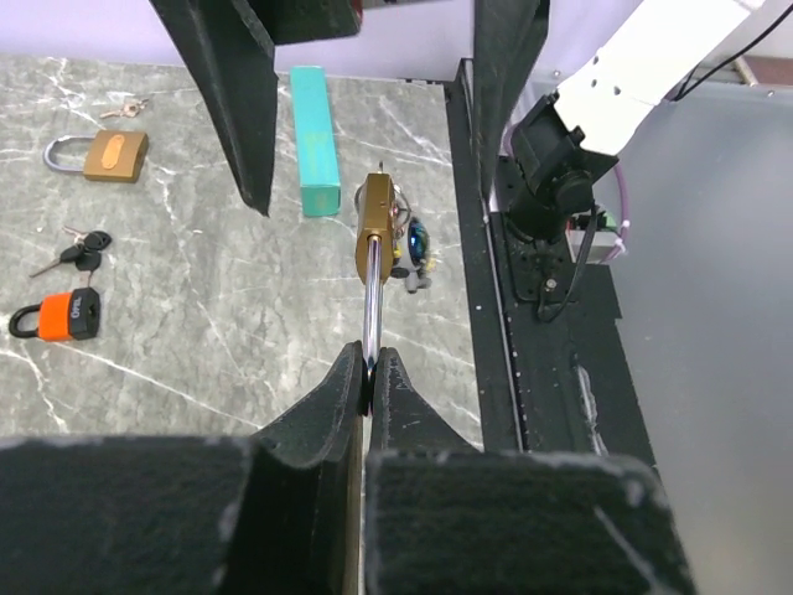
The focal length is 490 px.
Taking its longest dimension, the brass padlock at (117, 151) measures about 107 millimeters.
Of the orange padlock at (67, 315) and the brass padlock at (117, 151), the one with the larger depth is the brass padlock.
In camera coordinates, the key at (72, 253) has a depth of 467 millimeters.
